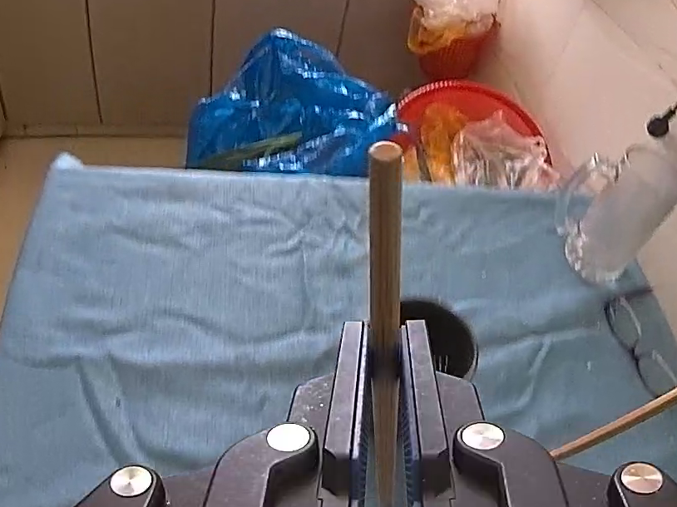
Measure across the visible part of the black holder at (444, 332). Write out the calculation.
True span ≈ 6.7 cm
Opposite edges: (415, 298), (471, 372)
Span in pixels = √((471 − 415)² + (372 − 298)²) = 93 px
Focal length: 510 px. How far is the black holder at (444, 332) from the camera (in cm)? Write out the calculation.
Depth = focal length × true span / span in pixels = 510 × 6.7 / 93 = 36.7 cm
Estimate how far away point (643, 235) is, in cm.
51.5
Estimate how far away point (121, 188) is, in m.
0.491
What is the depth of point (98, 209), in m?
0.464
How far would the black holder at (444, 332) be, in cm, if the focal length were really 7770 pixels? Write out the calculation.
Depth = focal length × true span / span in pixels = 7770 × 6.7 / 93 = 559.8 cm
